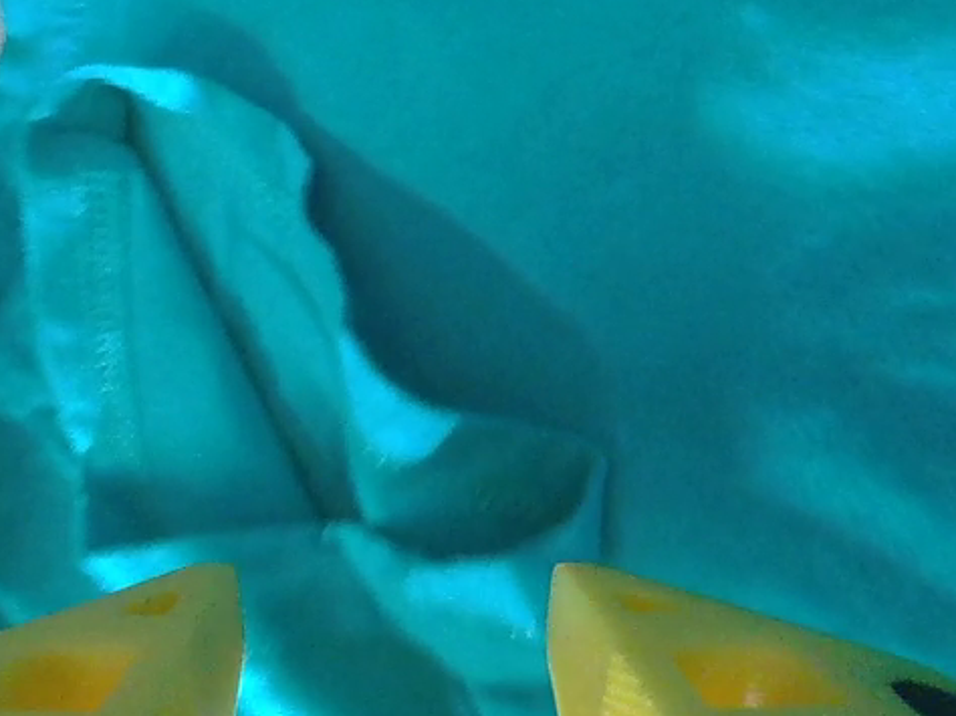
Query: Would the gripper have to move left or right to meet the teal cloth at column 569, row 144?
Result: Right
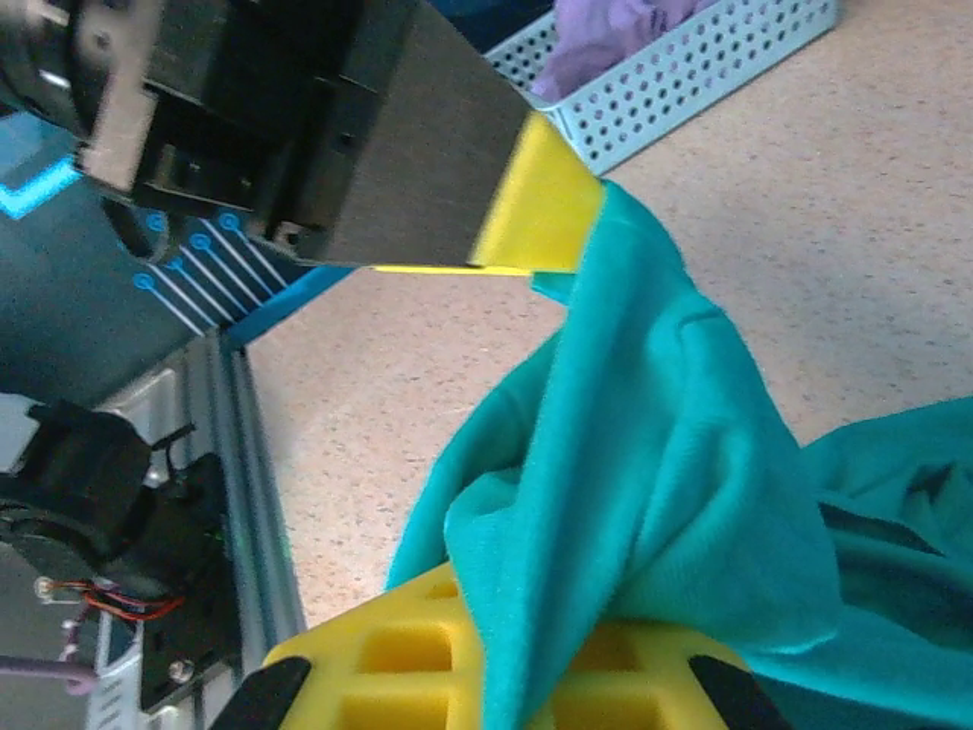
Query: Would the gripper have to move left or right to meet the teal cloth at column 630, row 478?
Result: Right
